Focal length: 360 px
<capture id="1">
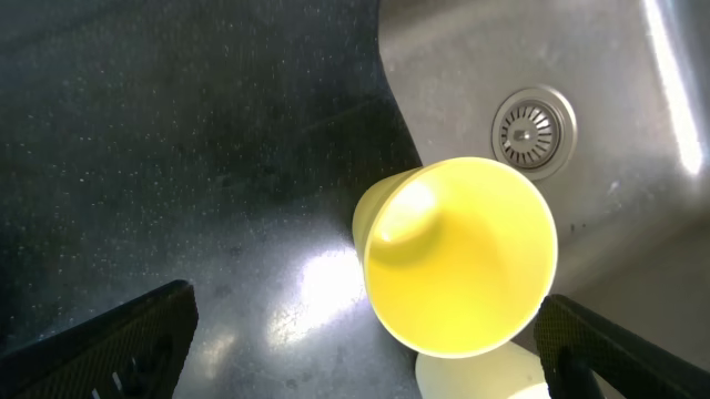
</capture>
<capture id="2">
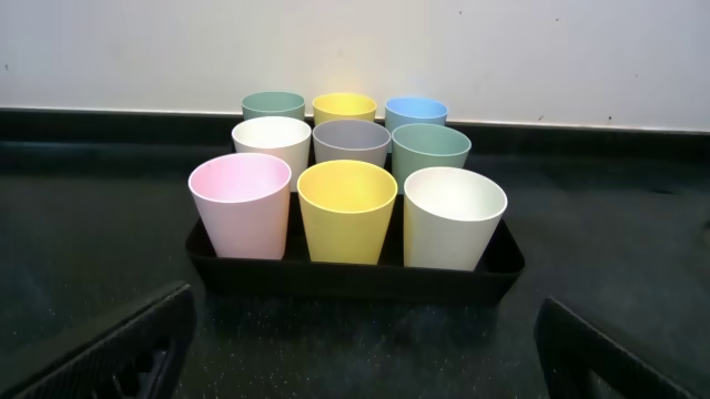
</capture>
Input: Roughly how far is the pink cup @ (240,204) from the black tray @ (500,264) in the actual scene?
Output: Just about 0.219 m.
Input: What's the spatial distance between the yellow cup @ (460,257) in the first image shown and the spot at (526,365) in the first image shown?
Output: The distance is about 0.057 m.
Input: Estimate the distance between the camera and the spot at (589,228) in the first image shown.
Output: Roughly 0.473 m from the viewpoint.
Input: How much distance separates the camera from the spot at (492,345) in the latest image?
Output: The camera is 0.260 m from the spot at (492,345) in the latest image.
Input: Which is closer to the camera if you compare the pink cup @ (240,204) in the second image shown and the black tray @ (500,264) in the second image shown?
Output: Looks like the pink cup.
